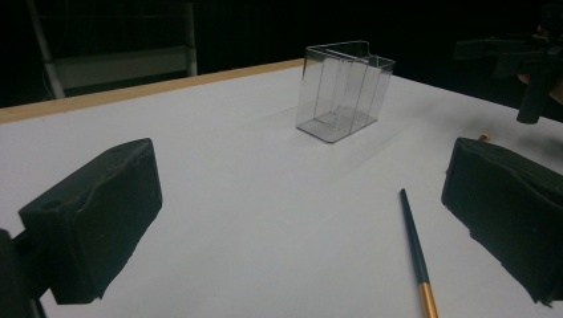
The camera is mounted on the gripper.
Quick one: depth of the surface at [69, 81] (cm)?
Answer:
148.0 centimetres.
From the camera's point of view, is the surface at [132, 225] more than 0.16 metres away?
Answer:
Nope.
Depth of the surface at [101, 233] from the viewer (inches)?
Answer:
2.3 inches.
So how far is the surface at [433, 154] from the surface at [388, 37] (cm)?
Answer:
77.4 centimetres.
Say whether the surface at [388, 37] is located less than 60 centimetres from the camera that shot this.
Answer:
Nope.
